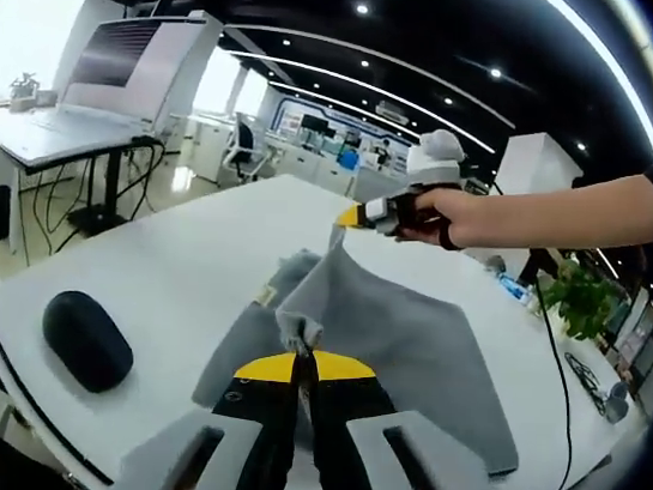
1. At what distance from the camera does the smooth white table @ 168,276 appear? Report lengths in cm. Use a full sentence.
The range from the camera to the smooth white table @ 168,276 is 25.1 centimetres.
2. How far away from the viewer does pixel 296,198 sit? Report lengths in cm. Use a full sentence.
Seen from the camera, pixel 296,198 lies at a depth of 79.4 centimetres.
3. please estimate depth for pixel 282,102
Report lengths in cm. Use a full sentence.
As far as I can tell, pixel 282,102 is 538.9 centimetres from the camera.
